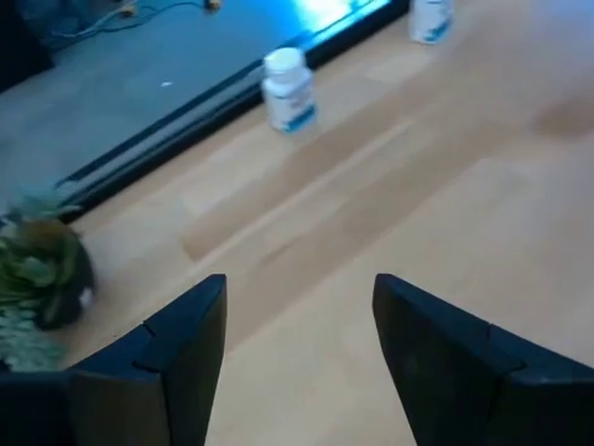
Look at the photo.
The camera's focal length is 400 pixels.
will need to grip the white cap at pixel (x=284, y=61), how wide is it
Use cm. About 4.1 centimeters.
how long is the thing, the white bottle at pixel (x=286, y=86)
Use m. About 0.088 meters.
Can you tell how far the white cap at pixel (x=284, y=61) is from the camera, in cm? About 41.6 centimeters.
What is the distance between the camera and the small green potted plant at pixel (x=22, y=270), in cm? About 29.6 centimeters.
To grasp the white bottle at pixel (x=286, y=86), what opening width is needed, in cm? About 5.5 centimeters.
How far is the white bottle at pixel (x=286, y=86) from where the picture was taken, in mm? About 421 millimeters.
